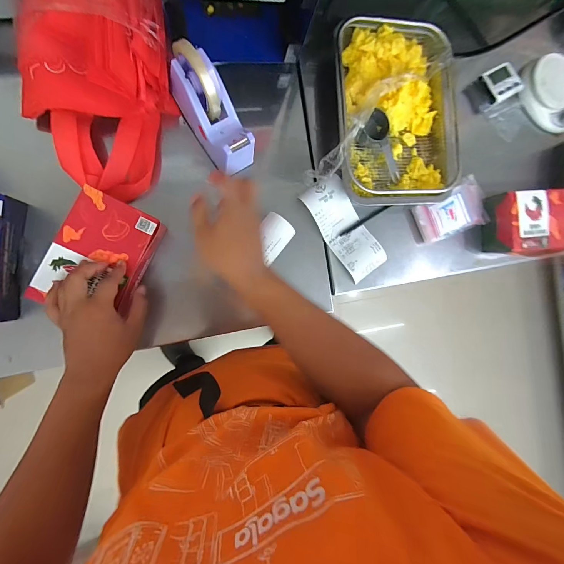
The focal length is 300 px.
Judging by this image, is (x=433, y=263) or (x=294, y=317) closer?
(x=294, y=317)

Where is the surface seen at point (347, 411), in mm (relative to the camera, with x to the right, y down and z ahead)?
(76, 151, 348)

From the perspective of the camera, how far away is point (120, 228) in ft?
1.383

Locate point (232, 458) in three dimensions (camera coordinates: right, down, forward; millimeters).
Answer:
(-48, 173, 294)

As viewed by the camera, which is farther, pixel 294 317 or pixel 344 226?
pixel 344 226

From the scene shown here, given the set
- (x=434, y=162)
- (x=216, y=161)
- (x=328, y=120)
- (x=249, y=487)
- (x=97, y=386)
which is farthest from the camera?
(x=328, y=120)

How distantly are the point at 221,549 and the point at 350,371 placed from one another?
0.207 meters

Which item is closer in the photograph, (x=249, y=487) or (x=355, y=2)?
(x=249, y=487)

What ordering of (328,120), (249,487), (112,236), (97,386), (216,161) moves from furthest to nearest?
(328,120), (216,161), (112,236), (97,386), (249,487)

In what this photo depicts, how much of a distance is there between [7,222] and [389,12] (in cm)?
79.6

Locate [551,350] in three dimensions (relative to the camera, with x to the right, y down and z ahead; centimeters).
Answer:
(150.4, 38.3, 167.4)

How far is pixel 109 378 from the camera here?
0.370 m

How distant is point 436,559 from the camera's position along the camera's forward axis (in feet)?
0.533

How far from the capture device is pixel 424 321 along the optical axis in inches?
85.54

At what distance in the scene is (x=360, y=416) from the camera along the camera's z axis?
34.0cm

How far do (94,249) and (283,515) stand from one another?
0.391m

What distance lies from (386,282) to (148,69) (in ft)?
1.707

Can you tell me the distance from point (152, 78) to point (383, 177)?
402mm

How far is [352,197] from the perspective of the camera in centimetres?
51.8

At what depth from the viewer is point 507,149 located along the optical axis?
62.2 centimetres

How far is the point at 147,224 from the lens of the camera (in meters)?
0.429

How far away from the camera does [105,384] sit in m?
0.367

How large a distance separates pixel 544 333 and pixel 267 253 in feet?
6.430
